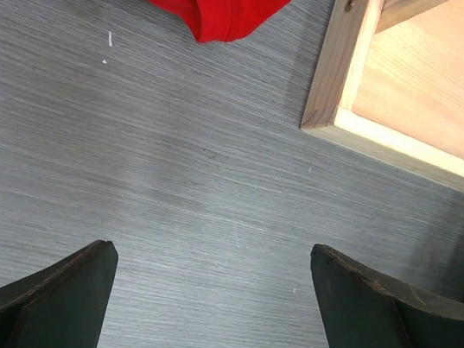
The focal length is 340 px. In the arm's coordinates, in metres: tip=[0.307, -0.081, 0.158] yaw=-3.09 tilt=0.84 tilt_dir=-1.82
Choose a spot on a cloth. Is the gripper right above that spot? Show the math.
Cloth: pixel (225, 21)
Where the gripper would land: (158, 216)
Offset right in the picture ~ 0.032 m
Offset up in the picture ~ 0.132 m
Picture right, in the arm's axes = (cos(yaw), sin(yaw)) = (cos(-3.09), sin(-3.09)) = (-0.999, -0.052)
Picture up, in the arm's axes = (-sin(yaw), cos(yaw)) = (0.052, -0.999)
Move = offset right * picture right + offset up * picture up = 0.032 * (-0.999, -0.052) + 0.132 * (0.052, -0.999) = (-0.025, -0.134) m
Goal = tip + move = (0.307, -0.081) + (-0.025, -0.134) = (0.282, -0.215) m
Length of the move = sqrt((-0.025)**2 + (-0.134)**2) = 0.136 m
Lined up (within 0.02 m)? 0.136 >= 0.02, so no
